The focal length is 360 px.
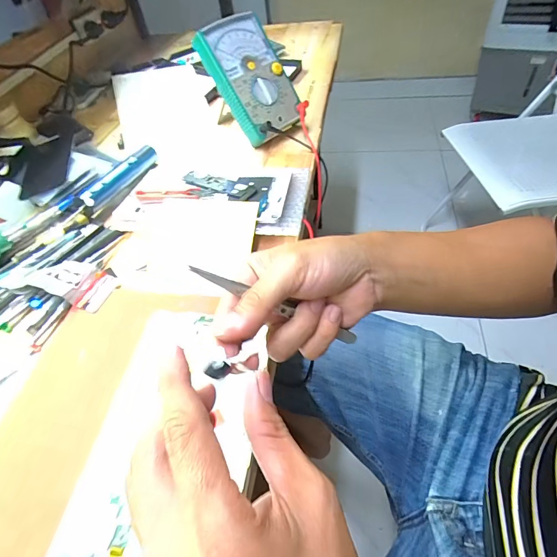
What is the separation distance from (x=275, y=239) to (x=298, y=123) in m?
0.274

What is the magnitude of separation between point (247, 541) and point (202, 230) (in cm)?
34.0

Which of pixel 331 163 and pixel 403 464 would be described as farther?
pixel 331 163

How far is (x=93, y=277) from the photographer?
38.5cm

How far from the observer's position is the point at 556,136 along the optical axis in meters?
0.989

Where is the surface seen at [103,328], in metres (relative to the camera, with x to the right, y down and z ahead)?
(-0.175, 0.049, 0.356)

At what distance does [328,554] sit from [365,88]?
2398 mm

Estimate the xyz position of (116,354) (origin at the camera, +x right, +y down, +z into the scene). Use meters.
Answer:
(-0.152, 0.070, 0.335)

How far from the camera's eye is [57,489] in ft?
0.865

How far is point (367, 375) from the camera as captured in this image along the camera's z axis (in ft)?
1.429

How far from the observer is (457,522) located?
0.343 meters

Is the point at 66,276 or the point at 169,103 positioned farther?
the point at 169,103

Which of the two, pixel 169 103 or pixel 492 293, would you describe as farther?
pixel 169 103

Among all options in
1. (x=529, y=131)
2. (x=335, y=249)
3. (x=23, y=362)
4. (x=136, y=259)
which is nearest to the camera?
(x=335, y=249)

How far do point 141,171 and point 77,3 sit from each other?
0.715 m

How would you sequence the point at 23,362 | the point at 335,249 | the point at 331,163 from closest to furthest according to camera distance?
the point at 335,249
the point at 23,362
the point at 331,163

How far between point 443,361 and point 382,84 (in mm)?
2210

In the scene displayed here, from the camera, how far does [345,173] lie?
5.671 ft

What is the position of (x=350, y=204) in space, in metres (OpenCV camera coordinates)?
(0.353, -0.368, 1.753)

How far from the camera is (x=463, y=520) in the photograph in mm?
344

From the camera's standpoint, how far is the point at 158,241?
1.377 feet

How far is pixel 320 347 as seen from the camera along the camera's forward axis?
23.9 centimetres

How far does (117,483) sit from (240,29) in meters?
0.570
